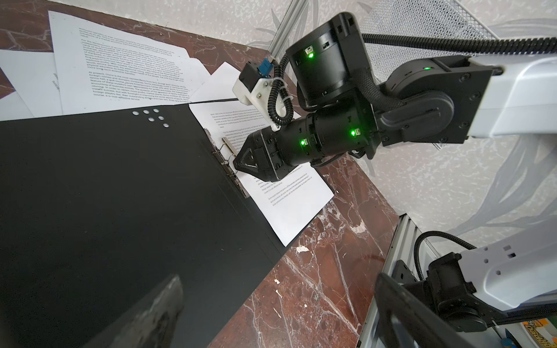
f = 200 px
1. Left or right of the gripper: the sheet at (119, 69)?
left
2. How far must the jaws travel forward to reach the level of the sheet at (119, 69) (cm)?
30.5 centimetres
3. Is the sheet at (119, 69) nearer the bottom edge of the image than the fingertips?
no
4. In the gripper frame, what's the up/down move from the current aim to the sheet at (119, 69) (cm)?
up by 8.7 centimetres
